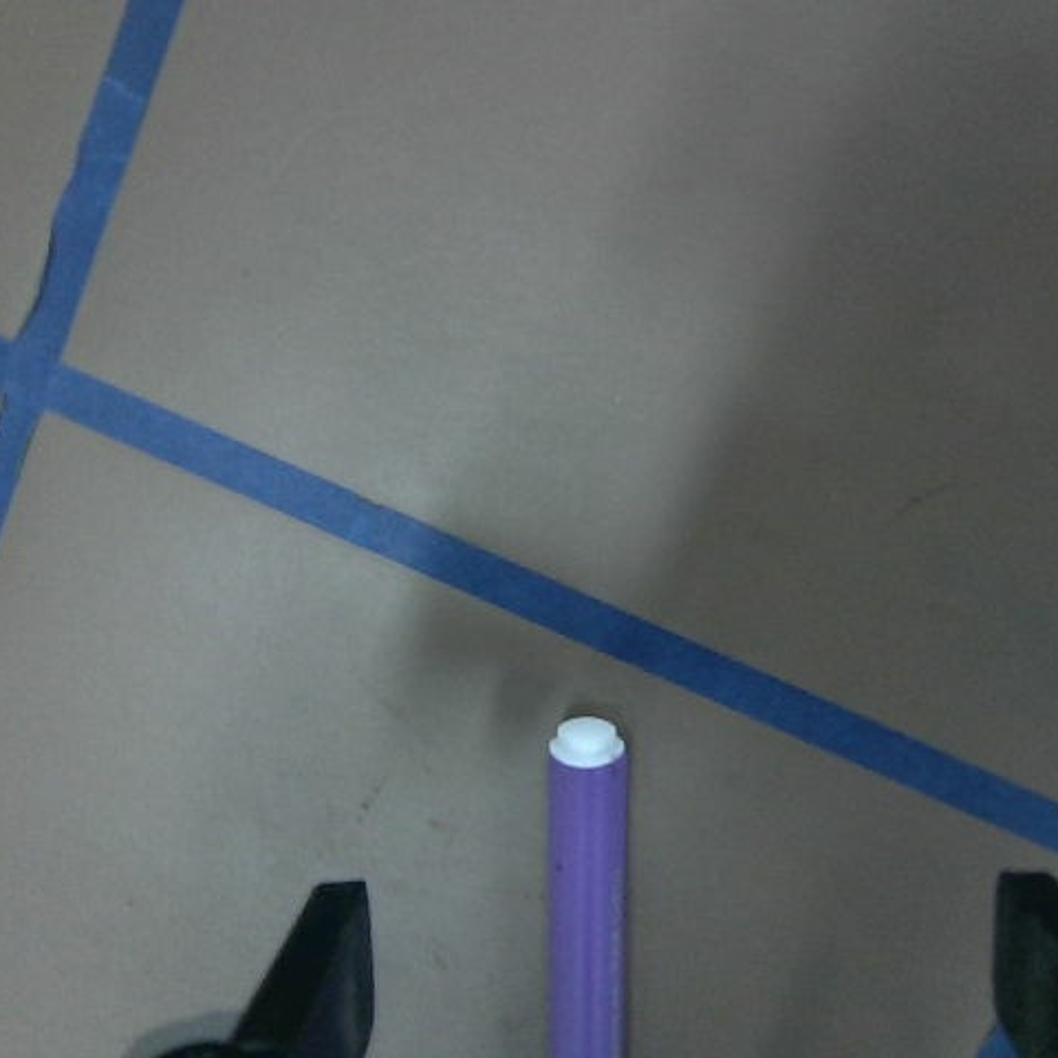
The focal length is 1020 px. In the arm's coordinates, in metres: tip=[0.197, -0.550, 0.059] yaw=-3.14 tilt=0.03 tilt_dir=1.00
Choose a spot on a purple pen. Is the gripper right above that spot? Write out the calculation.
Purple pen: pixel (591, 904)
Going straight down, the gripper lands at: (661, 773)
Offset right in the picture: about -0.014 m
Offset up in the picture: about -0.024 m
Picture right, in the arm's axes = (cos(yaw), sin(yaw)) = (cos(-3.14), sin(-3.14)) = (-1.000, -0.002)
Picture up, in the arm's axes = (-sin(yaw), cos(yaw)) = (0.002, -1.000)
Move = offset right * picture right + offset up * picture up = -0.014 * (-1.000, -0.002) + (-0.024) * (0.002, -1.000) = (0.014, 0.024) m
New position = tip + move = (0.197, -0.550) + (0.014, 0.024) = (0.211, -0.526) m
Length of the move = sqrt(0.014^2 + 0.024^2) = 0.028 m
Lined up (within 0.02 m)? 0.028 >= 0.02, so no
